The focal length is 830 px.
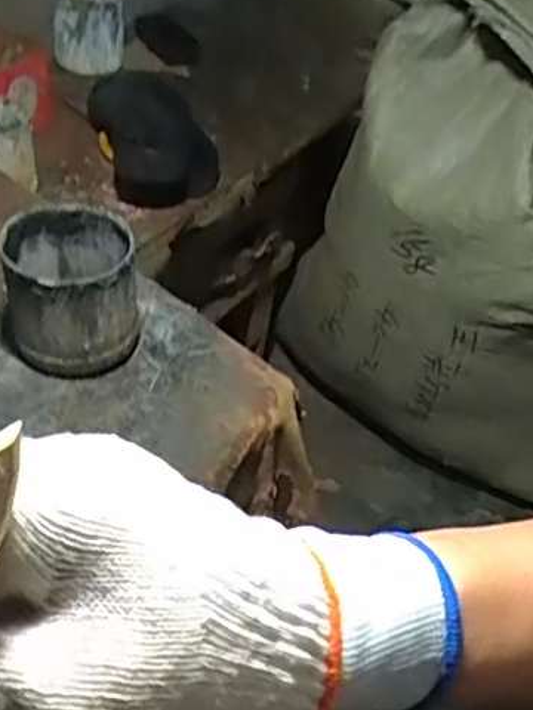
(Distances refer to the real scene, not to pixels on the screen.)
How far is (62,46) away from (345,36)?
0.499m

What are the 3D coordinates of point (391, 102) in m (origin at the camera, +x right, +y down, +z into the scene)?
(0.156, -0.314, 1.044)

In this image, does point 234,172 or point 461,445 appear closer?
point 234,172

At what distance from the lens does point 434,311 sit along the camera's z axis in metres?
1.030

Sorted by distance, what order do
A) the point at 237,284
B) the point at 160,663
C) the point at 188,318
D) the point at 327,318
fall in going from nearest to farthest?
the point at 160,663
the point at 188,318
the point at 237,284
the point at 327,318

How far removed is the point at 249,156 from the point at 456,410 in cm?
43.5

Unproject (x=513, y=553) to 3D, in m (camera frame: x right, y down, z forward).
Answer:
(0.083, 0.067, 0.283)

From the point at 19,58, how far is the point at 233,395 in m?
0.512

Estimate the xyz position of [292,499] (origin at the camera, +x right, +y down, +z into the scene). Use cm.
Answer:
(1.9, 10.8, 62.2)

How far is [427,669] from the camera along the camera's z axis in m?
0.246

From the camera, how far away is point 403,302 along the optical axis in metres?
1.057

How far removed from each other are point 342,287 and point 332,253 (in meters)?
0.049

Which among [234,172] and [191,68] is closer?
[234,172]

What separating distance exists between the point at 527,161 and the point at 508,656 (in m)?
0.753

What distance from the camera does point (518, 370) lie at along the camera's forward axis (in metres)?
1.048

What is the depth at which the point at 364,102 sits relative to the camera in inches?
42.49

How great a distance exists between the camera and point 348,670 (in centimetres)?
22.9

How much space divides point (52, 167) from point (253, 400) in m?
0.457

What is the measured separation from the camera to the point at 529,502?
4.039 ft

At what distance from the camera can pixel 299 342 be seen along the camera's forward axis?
1.324 meters

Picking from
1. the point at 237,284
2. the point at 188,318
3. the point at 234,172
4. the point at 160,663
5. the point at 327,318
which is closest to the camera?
the point at 160,663

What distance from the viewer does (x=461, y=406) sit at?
1110 mm

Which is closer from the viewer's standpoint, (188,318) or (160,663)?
(160,663)
